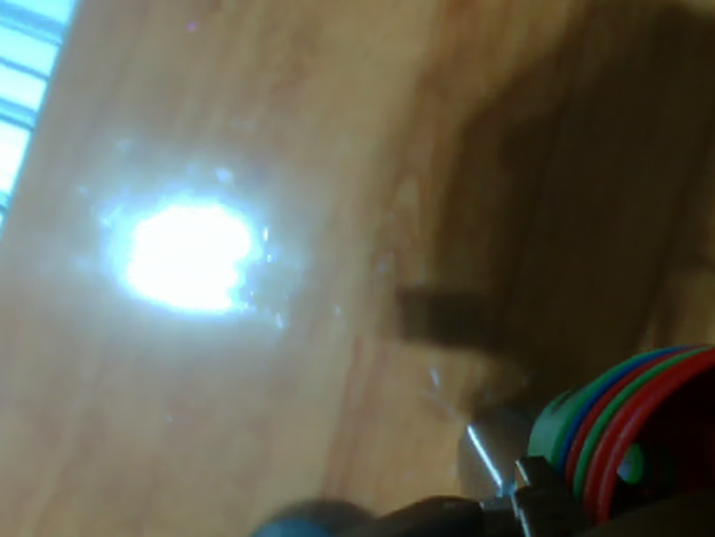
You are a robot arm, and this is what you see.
the point at x=248, y=377 distance from lens (cm): 44.4
straight-line distance the point at x=324, y=352 to the point at x=355, y=499 (cm): 8.4
the point at x=563, y=212 depth (from camera) (cm): 44.5
distance camera to the point at x=153, y=266 (cm): 43.7
viewer distance to the point at x=355, y=499 (cm): 45.2
